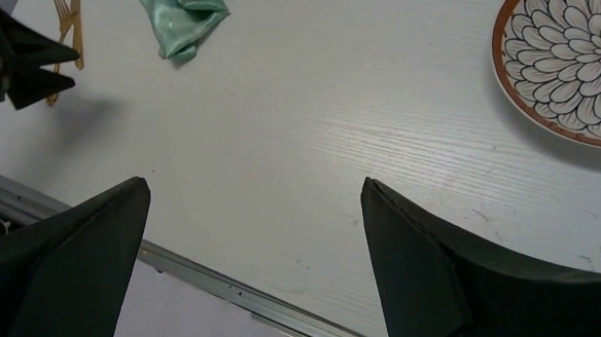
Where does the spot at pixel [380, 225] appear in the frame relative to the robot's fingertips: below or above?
In the frame, the spot at pixel [380, 225] is below the robot's fingertips.
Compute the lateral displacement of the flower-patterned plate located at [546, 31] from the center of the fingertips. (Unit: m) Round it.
0.28 m to the right to line up with the flower-patterned plate located at [546, 31].
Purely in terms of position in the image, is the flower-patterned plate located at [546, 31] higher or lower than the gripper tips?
In the image, the flower-patterned plate located at [546, 31] appears higher than the gripper tips.
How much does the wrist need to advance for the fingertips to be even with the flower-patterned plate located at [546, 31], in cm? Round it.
25 cm or so.
